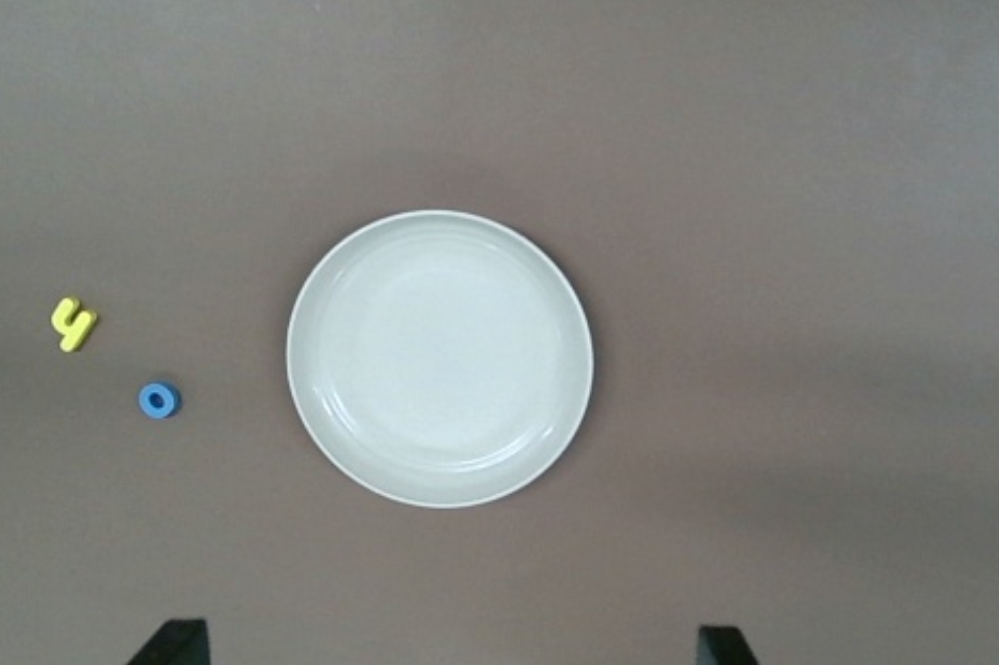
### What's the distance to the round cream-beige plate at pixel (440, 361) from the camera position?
55.6 cm.

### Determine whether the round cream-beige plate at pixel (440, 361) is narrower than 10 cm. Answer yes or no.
no

